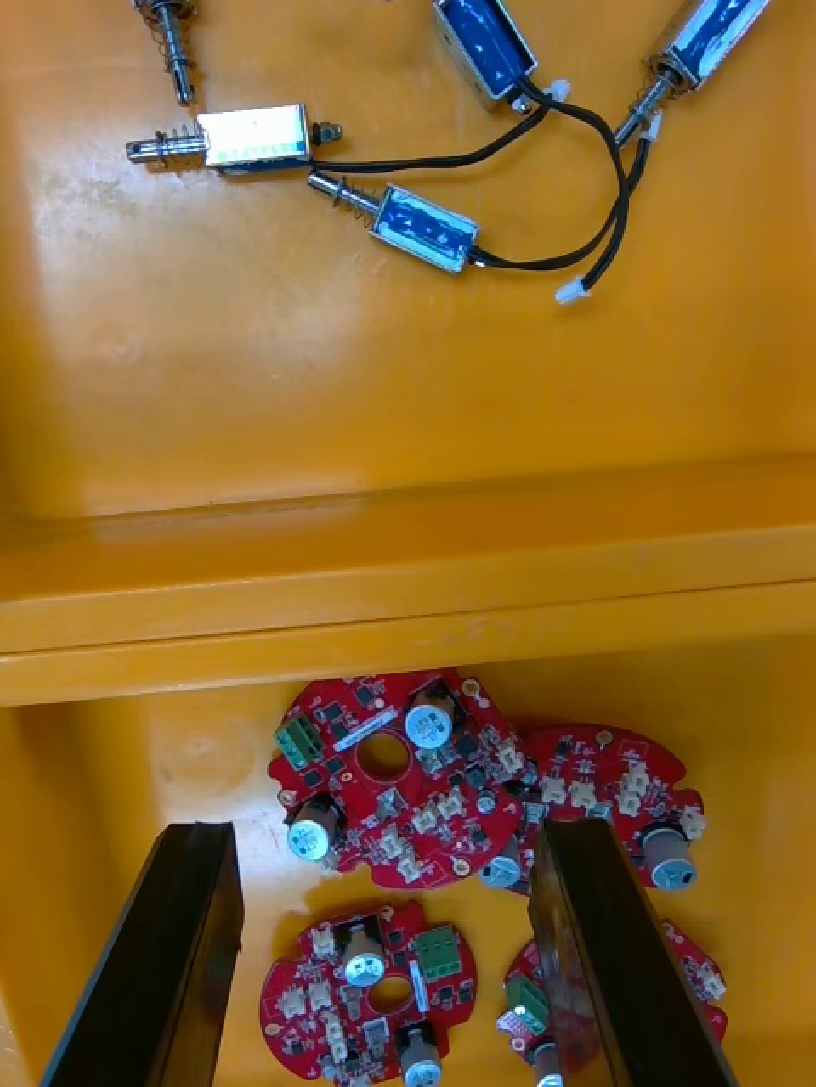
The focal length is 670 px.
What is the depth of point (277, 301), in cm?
21.2
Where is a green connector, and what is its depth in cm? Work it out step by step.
Pixel: (437, 953)
Opposite edges: (418, 958), (456, 949)
Size in pixels = √((456 − 418)² + (958 − 949)²) = 39 px
True size ≈ 1.6 cm
Distance from the camera = focal length × true size / size in pixels = 670 × 1.6 / 39 = 27.5 cm
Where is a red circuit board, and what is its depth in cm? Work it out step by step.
Pixel: (301, 1043)
Opposite edges: (264, 1031), (472, 961)
Size in pixels = √((472 − 264)² + (1031 − 961)²) = 219 px
True size ≈ 9.0 cm
Distance from the camera = focal length × true size / size in pixels = 670 × 9.0 / 219 = 27.5 cm
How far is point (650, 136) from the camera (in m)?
0.20
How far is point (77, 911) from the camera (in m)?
0.24
